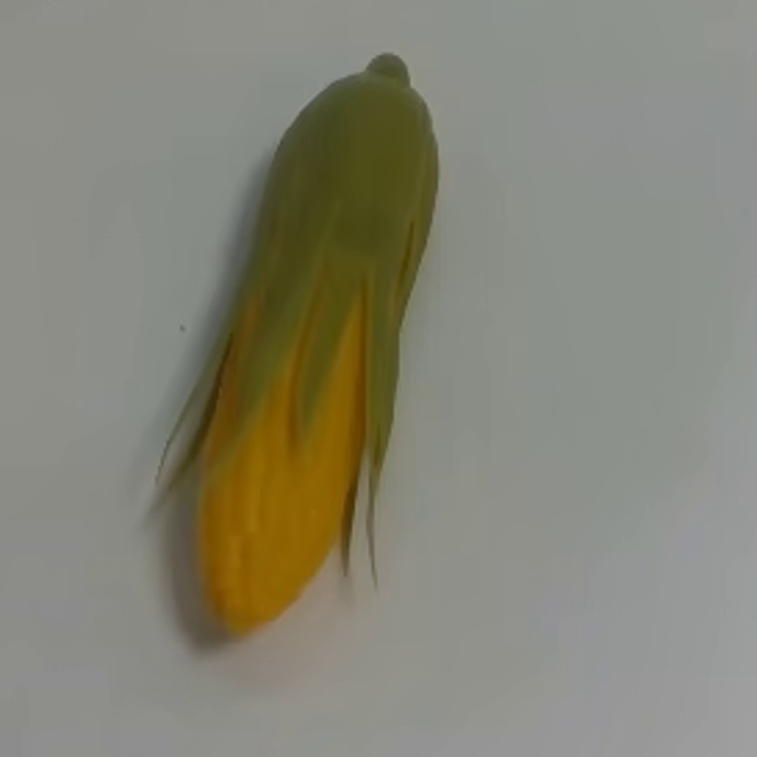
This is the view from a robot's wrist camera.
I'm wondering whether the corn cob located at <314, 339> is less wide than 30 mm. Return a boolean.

False

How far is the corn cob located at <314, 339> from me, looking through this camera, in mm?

Around 420 mm.

